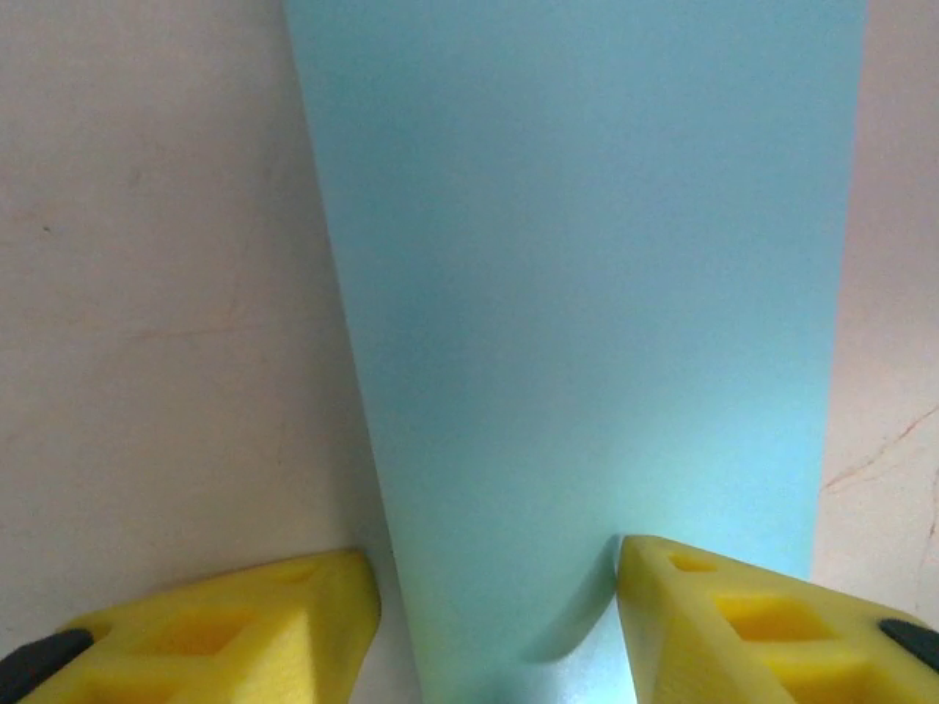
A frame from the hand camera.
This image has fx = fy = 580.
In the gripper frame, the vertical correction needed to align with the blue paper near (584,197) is 56 millimetres up.
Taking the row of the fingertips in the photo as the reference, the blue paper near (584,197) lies above it.
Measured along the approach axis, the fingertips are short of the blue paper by 15 millimetres.
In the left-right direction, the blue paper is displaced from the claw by 15 millimetres to the right.
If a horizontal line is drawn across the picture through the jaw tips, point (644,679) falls below it.
